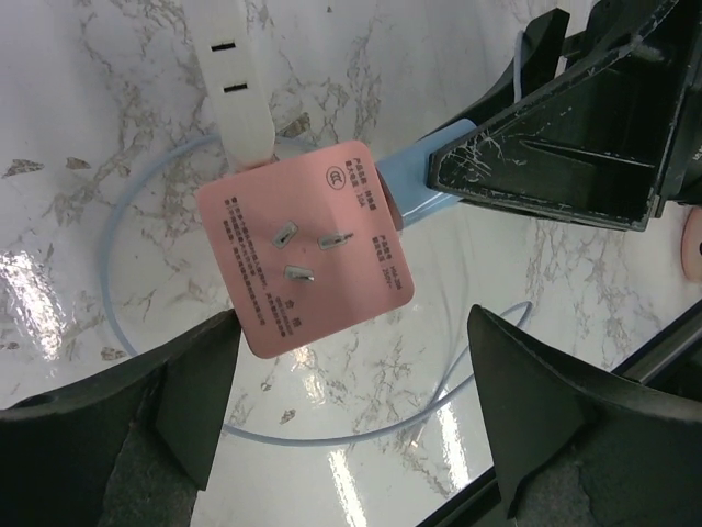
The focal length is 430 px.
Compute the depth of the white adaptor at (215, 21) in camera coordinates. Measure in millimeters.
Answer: approximately 125 mm
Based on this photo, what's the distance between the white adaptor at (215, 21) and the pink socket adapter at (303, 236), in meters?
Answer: approximately 0.068 m
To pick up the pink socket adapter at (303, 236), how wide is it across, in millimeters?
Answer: approximately 57 mm
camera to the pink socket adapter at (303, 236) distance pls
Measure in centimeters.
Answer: approximately 13.8 cm
